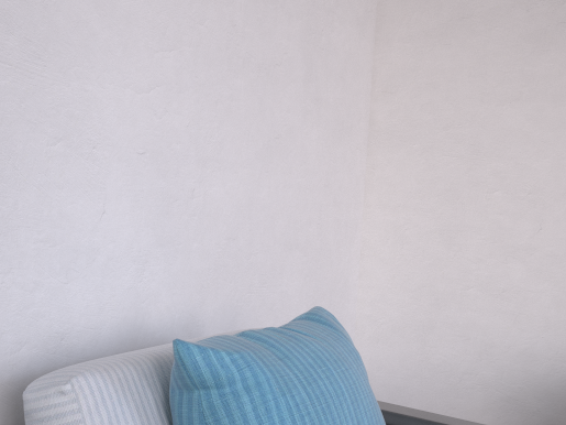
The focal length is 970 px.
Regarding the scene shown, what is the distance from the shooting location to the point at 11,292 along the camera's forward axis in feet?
4.70

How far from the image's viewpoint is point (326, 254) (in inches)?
110

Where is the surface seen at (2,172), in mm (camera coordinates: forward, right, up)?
(1396, -390, 56)

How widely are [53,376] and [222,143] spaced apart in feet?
2.86

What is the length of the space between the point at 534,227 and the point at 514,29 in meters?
0.61

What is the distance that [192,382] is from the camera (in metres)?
1.30

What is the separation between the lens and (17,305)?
1448 mm

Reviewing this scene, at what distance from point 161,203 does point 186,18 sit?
1.17 feet

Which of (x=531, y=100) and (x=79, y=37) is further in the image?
(x=531, y=100)

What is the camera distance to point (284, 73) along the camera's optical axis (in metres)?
2.38

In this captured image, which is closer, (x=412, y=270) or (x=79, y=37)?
(x=79, y=37)

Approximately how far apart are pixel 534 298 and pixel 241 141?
1.21 m

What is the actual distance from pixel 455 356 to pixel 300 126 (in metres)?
0.96

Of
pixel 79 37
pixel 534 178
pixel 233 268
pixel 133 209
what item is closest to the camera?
pixel 79 37

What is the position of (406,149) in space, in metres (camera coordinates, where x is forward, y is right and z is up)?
(3.06, 0.39, 0.20)

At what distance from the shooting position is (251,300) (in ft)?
7.49

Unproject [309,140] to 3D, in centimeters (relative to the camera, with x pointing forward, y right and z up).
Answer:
(259, 7, 19)

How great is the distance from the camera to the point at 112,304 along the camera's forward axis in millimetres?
1699

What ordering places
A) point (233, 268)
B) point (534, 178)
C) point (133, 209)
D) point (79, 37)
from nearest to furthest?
point (79, 37), point (133, 209), point (233, 268), point (534, 178)

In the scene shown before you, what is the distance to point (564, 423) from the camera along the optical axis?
2885 mm

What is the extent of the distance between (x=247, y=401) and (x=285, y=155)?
1.18 m

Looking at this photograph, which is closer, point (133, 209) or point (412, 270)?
point (133, 209)

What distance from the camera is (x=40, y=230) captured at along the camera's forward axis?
1.49 metres
